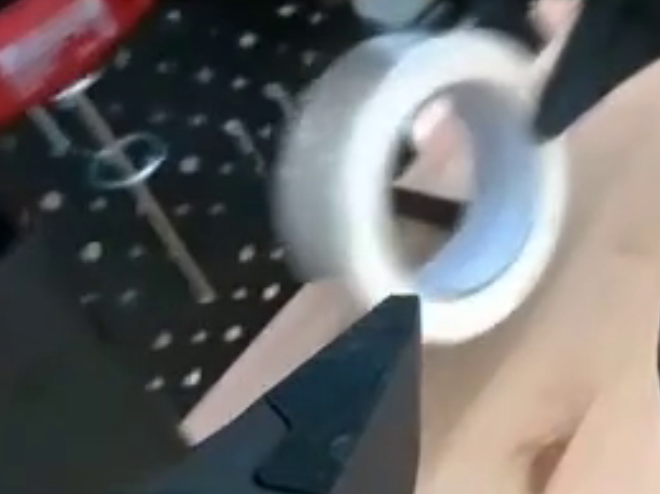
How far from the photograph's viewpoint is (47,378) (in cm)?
22.2

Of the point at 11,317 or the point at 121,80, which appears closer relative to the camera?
the point at 11,317

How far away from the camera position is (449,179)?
0.455m

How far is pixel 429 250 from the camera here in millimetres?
420

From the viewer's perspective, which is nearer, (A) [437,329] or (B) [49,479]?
(B) [49,479]

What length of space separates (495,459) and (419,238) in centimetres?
14.0

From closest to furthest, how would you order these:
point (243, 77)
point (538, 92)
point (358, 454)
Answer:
point (358, 454)
point (538, 92)
point (243, 77)

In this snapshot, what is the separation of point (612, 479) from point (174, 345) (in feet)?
0.597

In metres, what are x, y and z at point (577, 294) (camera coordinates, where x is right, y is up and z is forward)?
(0.112, -0.022, 0.363)

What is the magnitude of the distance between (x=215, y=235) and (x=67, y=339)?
0.454ft

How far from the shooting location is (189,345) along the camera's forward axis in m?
0.361

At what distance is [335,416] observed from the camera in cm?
7.3

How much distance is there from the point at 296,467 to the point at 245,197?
0.305m

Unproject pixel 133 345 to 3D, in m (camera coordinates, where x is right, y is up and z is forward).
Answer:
(-0.074, -0.038, 0.342)

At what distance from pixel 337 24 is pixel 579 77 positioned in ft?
0.407

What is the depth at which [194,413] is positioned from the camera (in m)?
0.405

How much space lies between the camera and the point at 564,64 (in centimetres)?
30.1

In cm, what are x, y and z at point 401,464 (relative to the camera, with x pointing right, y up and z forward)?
(0.8, -2.2, 8.6)

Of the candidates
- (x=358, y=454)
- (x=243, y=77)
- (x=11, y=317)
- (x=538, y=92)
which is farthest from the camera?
(x=243, y=77)

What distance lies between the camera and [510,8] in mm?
348

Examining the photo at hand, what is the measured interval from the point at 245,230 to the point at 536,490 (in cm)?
16.2

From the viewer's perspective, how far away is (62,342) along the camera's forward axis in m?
0.224

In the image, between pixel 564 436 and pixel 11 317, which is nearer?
pixel 11 317
